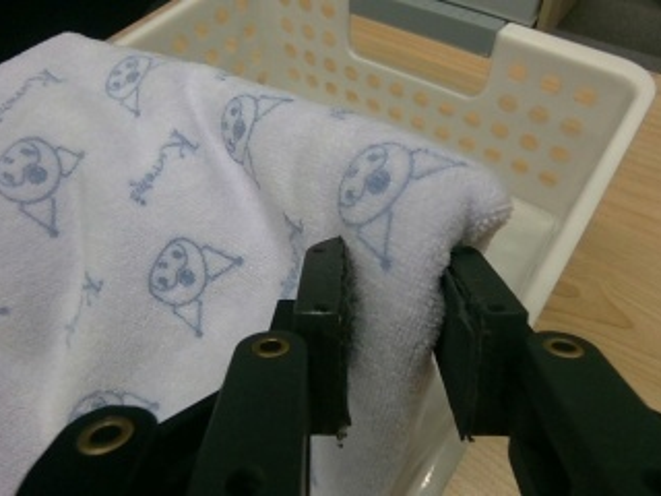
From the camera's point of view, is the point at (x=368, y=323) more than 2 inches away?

Yep

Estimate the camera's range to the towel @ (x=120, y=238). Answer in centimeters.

Around 12.7 centimeters

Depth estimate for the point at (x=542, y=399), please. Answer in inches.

Around 2.4 inches

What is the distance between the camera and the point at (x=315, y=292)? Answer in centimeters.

Around 8.0 centimeters

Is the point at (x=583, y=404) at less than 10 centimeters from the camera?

Yep

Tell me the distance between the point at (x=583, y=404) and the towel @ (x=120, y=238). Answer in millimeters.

Around 117 millimeters

